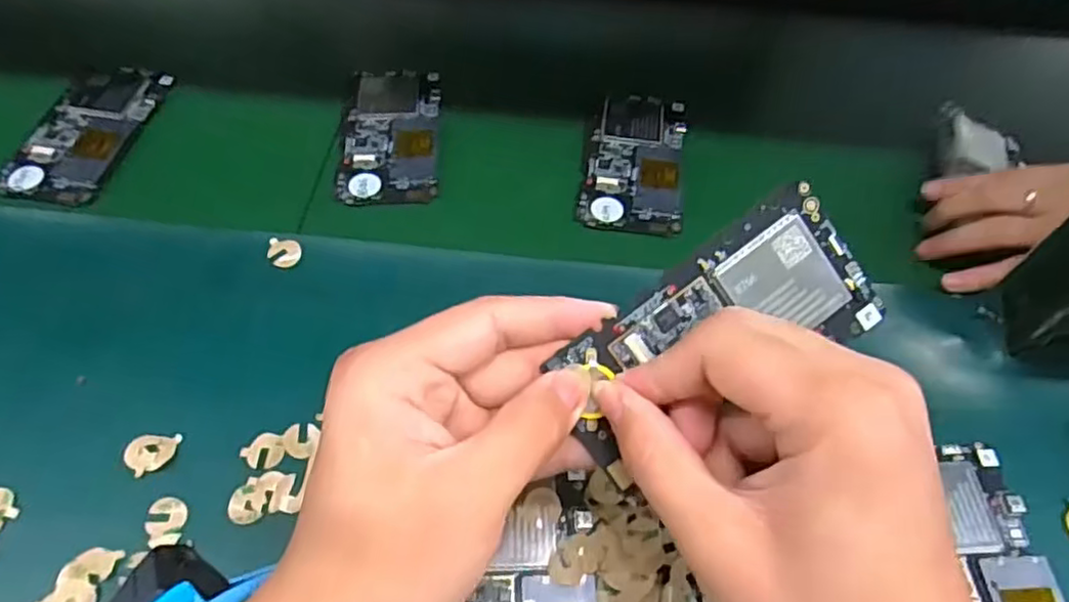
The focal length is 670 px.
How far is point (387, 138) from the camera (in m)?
0.451
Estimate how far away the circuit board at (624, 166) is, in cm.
44.6
